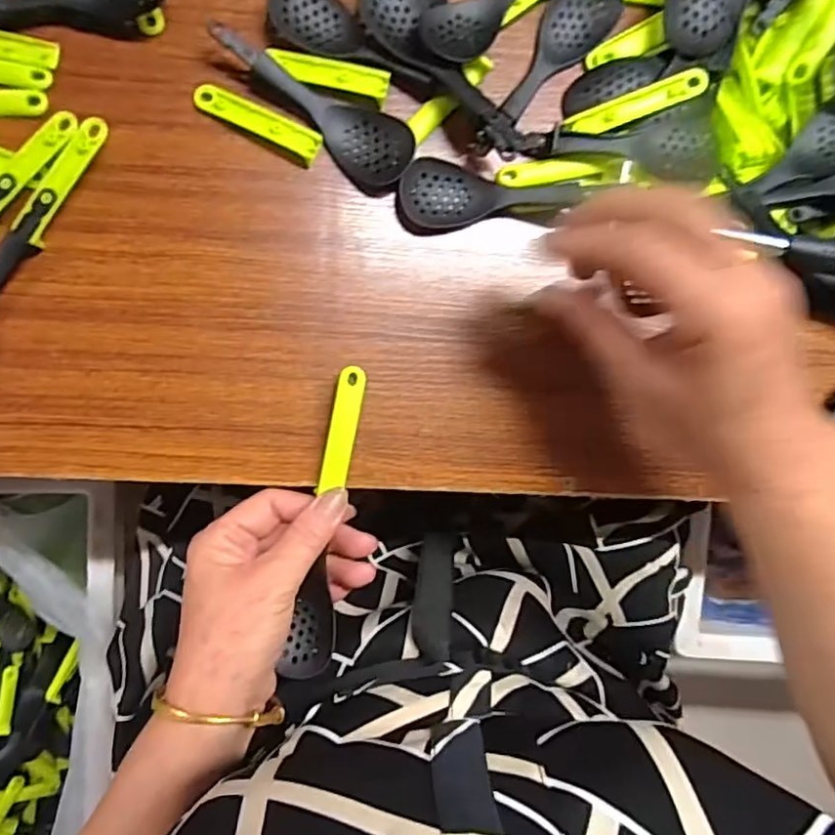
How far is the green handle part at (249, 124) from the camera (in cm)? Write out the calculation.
Edges: (196, 88), (319, 153)
Physical size ≈ 8.0 cm
Size in the image = sqrt((319 - 196)^2 + (153 - 88)^2) = 139 px
Focal length ≈ 600 px
Distance from the camera = focal length * physical size / size in the image = 600 * 8.0 / 139 = 34.5 cm
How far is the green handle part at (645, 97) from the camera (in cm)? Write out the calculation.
Edges: (569, 131), (709, 76)
Physical size ≈ 8.7 cm
Size in the image = sqrt((709 - 569)^2 + (131 - 76)^2) = 150 px
Distance from the camera = focal length * physical size / size in the image = 600 * 8.7 / 150 = 34.8 cm
